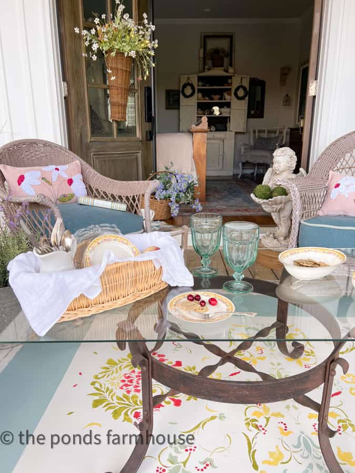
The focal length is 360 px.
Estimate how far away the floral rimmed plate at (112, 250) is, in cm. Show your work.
Edge pixels: (83, 260), (138, 250)
True size across the line of sight ~ 17.3 cm
Size in the image = sqrt((138 - 83)**2 + (260 - 250)**2) = 56 px
Distance = focal length * true size / size in the image = 360 * 17.3 / 56 = 111.2 cm
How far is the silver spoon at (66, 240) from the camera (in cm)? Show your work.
Edge pixels: (66, 230), (66, 251)
True size across the line of sight ~ 6.1 cm
Size in the image = 251 - 230 = 21 px
Distance = focal length * true size / size in the image = 360 * 6.1 / 21 = 104.6 cm
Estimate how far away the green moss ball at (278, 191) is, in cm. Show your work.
Edge pixels: (271, 192), (287, 192)
True size across the line of sight ~ 12.0 cm
Size in the image = 287 - 271 = 16 px
Distance = focal length * true size / size in the image = 360 * 12.0 / 16 = 270.0 cm
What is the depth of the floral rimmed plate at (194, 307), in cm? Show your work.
Edge pixels: (167, 307), (235, 307)
True size across the line of sight ~ 18.8 cm
Size in the image = 235 - 167 = 68 px
Distance = focal length * true size / size in the image = 360 * 18.8 / 68 = 99.5 cm
